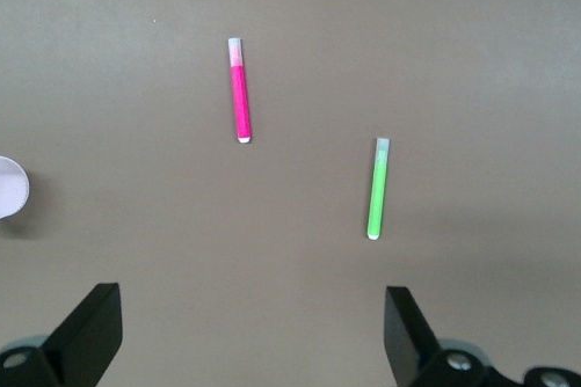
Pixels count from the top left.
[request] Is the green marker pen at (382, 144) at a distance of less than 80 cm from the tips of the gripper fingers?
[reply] yes
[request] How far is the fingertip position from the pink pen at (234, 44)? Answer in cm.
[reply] About 44.0 cm from the pink pen at (234, 44).
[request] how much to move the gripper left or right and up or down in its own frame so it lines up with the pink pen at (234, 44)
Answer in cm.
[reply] The gripper should go 5.2 cm to the left and 12.5 cm up.
